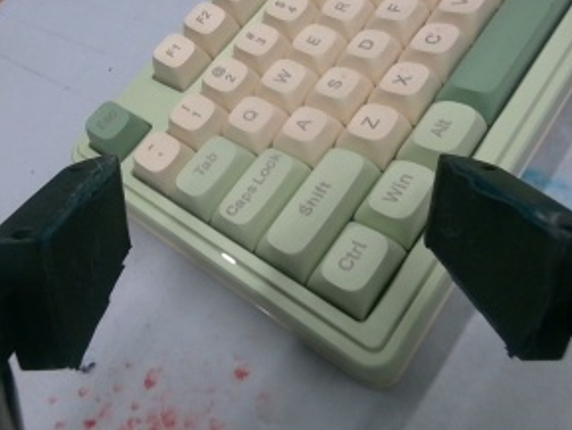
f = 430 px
Given 7.8 cm, is the keyboard near [351, 121] nearer the camera than that? (yes/no)
=> No
Tell me by how much the spot at [20, 191] is farther from the camera than the spot at [192, 62]. In cm, please.
=> The spot at [20, 191] sits 4.3 cm further back.
depth of the spot at [18, 302]
In cm, please.
=> It's 7.0 cm away.
From the camera's point of view, which is nearer: the spot at [6, 4] or the spot at [289, 191]?
=> The spot at [289, 191] is the nearer one.
